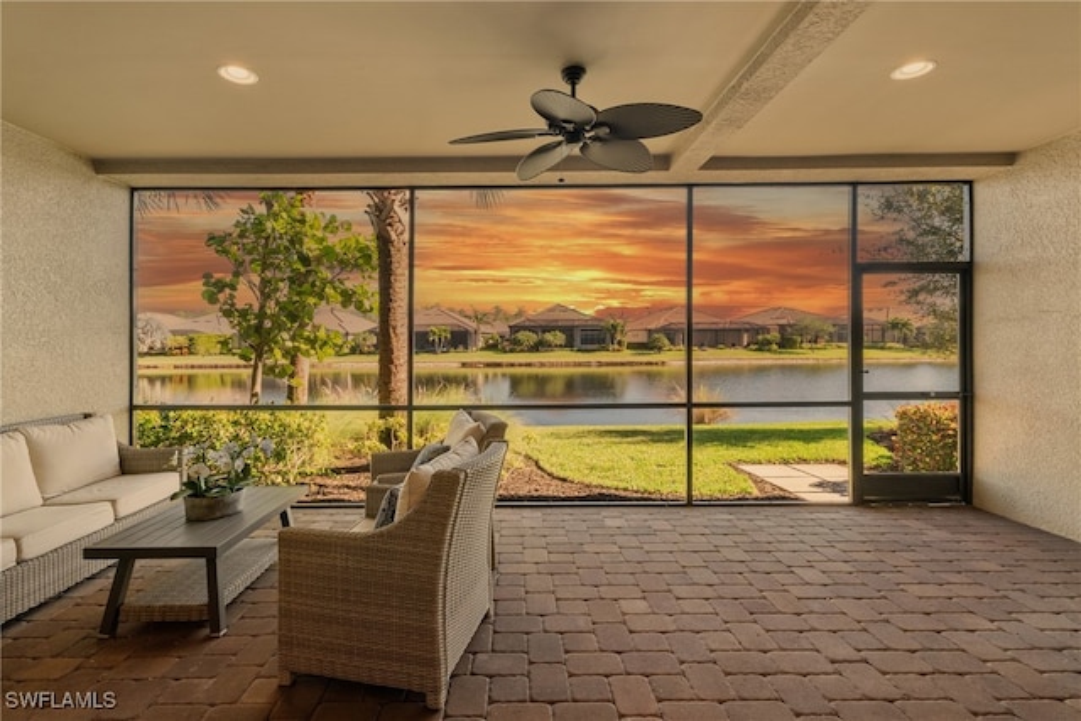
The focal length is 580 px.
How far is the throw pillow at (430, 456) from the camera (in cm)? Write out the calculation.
Endpoints: (409, 469), (450, 445)
True size ≈ 26.2 cm
Apparent size = √((450 − 409)² + (469 − 445)²) = 48 px
Distance = focal length × true size / apparent size = 580 × 26.2 / 48 = 316.6 cm
